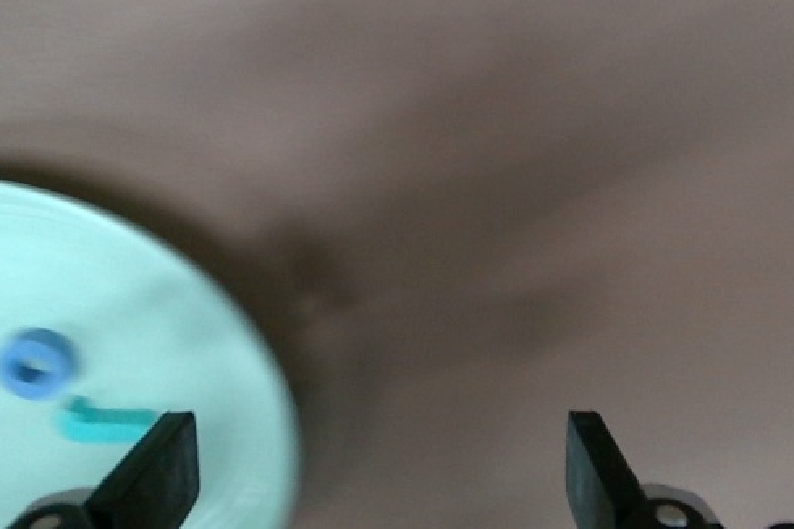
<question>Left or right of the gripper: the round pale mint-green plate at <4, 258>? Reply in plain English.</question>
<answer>Easy: left.</answer>
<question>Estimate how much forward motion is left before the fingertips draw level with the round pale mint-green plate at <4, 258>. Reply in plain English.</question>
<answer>Still 4.4 centimetres.</answer>
